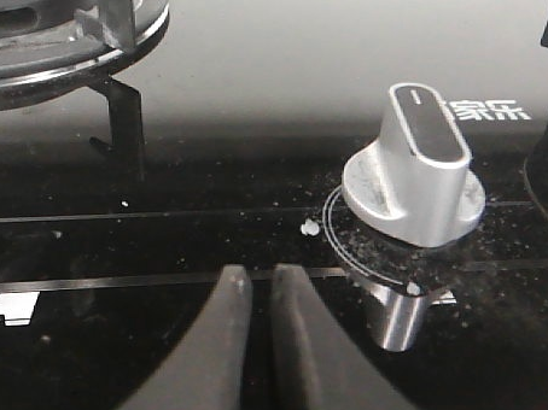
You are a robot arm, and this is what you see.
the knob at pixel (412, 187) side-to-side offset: Right 42 mm.
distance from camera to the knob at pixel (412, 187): 164 mm.
